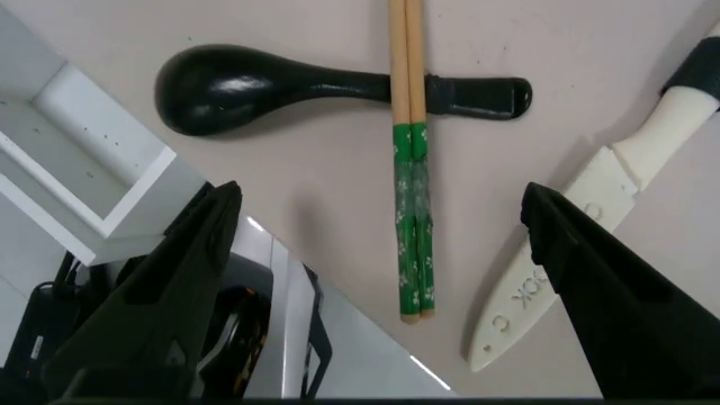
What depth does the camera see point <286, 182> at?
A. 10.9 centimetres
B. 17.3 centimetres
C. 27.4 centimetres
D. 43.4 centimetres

B

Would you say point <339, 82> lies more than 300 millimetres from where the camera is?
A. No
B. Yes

A

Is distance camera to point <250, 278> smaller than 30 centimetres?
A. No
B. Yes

A

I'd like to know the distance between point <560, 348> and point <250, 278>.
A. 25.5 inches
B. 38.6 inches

A

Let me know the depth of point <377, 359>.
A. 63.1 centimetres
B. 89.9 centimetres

B

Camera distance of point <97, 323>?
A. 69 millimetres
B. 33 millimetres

A

